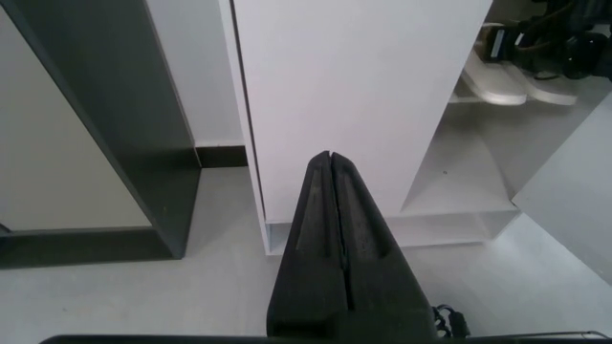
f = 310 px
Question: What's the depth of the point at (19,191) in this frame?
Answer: 40.6 cm.

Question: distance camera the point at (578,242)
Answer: 42.3 cm.

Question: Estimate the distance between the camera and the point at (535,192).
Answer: 47.7 cm.

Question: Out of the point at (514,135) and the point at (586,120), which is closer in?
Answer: The point at (586,120).

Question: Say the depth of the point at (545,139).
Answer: 45.2 cm.

